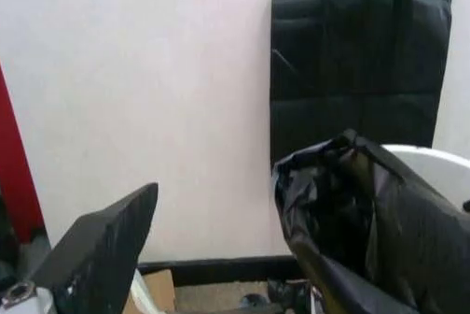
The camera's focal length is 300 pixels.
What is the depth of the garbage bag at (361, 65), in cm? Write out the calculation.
Real span ≈ 30.9 cm
Edges: (270, 65), (445, 65)
Apparent span = 445 - 270 = 175 px
Depth = focal length * real span / apparent span = 300 * 30.9 / 175 = 53.0 cm
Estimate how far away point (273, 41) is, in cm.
49.3
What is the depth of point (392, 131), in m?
0.557
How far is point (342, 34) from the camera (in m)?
0.497
